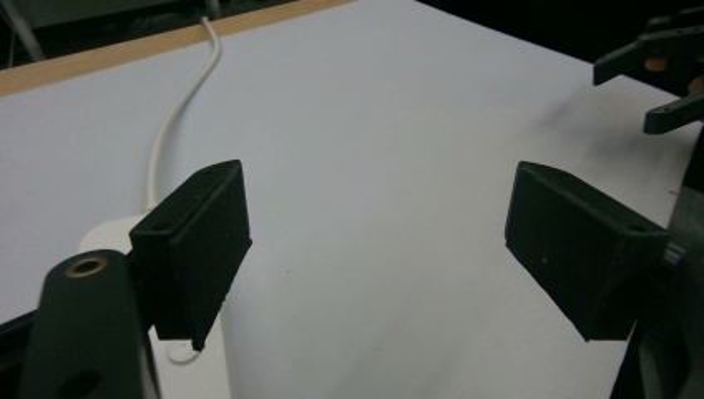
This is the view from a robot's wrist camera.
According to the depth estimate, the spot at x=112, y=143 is 301 millimetres from the camera.
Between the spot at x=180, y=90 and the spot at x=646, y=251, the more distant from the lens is the spot at x=180, y=90.
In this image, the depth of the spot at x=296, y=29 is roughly 535 millimetres.
